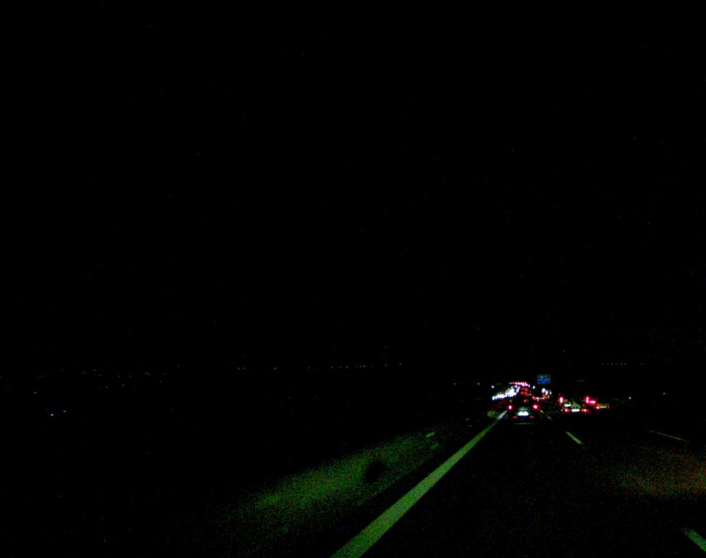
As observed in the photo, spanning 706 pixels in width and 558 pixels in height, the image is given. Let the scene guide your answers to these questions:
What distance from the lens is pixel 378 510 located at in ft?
24.8

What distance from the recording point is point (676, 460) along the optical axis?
11.2 m

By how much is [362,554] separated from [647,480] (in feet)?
19.1

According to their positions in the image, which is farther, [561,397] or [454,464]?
[561,397]

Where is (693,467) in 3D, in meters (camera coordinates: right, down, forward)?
(6.63, 3.57, 10.04)

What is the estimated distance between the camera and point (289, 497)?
6.36m

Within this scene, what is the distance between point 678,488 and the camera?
794cm

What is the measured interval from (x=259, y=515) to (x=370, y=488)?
348 cm

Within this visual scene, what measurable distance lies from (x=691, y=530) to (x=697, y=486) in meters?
3.24

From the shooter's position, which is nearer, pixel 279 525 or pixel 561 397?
pixel 279 525

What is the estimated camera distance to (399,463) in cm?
1111

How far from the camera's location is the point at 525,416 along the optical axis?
2999cm

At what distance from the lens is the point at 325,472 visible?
295 inches

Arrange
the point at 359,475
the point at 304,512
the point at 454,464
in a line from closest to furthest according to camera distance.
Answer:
the point at 304,512, the point at 359,475, the point at 454,464

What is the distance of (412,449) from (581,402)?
26.7 metres

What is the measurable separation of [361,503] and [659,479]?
520 cm

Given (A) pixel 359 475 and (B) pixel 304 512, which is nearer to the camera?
(B) pixel 304 512

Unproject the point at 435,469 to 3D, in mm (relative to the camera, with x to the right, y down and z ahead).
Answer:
(1575, 3840, 11709)

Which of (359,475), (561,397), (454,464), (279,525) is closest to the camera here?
(279,525)

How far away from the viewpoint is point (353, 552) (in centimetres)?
561

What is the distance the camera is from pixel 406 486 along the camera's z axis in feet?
30.9

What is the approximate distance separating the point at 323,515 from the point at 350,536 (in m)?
0.63

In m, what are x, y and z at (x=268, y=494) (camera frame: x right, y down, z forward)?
(-0.86, 2.11, 5.97)
